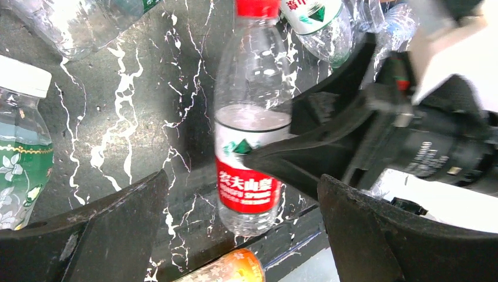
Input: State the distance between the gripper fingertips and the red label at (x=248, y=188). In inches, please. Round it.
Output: 3
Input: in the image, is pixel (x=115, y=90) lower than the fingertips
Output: no
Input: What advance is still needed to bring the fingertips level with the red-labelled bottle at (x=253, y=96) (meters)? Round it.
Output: 0.07
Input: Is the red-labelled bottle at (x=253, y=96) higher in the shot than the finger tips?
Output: yes
